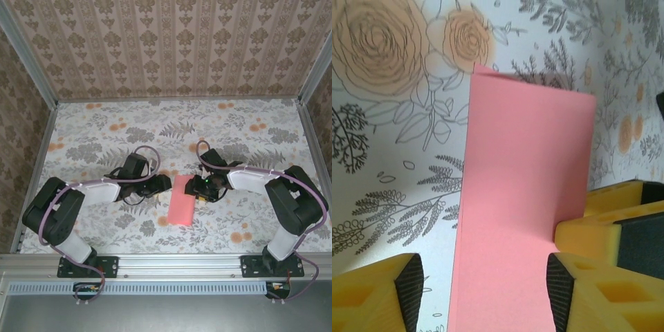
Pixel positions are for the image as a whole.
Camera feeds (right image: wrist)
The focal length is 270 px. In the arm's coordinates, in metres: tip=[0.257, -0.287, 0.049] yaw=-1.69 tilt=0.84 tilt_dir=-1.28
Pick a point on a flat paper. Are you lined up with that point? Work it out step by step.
Flat paper: pixel (526, 194)
Spot straight below the gripper: (427, 236)
Offset right in the picture ≈ 0.059 m
Offset up in the picture ≈ 0.009 m
Picture right, in the arm's axes = (cos(yaw), sin(yaw)) = (cos(-1.69), sin(-1.69)) = (-0.119, -0.993)
Picture up, in the arm's axes = (-sin(yaw), cos(yaw)) = (0.993, -0.119)
Move = offset right * picture right + offset up * picture up = 0.059 * (-0.119, -0.993) + 0.009 * (0.993, -0.119) = (0.002, -0.060) m
Target = tip + move = (0.257, -0.287) + (0.002, -0.060) = (0.259, -0.347) m
Distance to move = sqrt(0.002^2 + (-0.060)^2) = 0.060 m
Lined up (within 0.02 m)? 0.060 >= 0.02, so no
